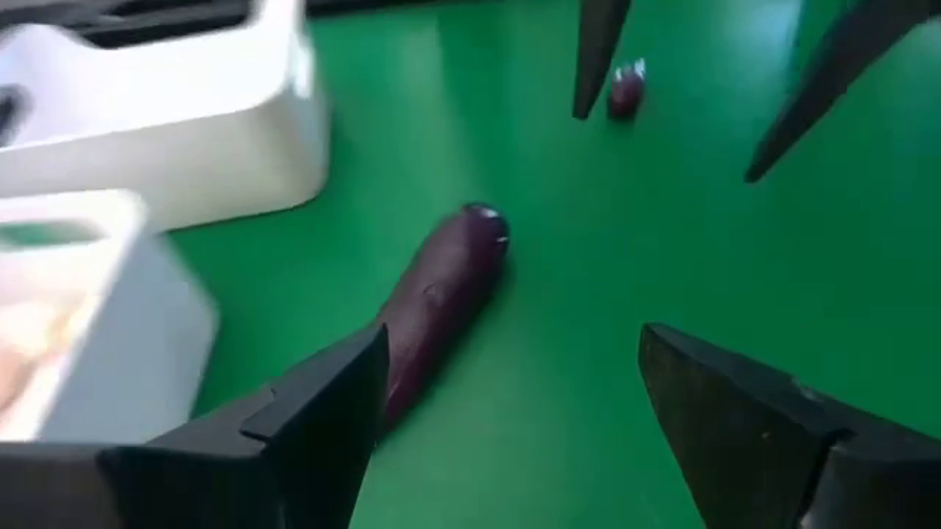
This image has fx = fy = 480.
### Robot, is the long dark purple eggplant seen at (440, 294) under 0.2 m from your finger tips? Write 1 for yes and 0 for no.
1

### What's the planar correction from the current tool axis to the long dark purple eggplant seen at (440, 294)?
left by 0.026 m / down by 0.031 m

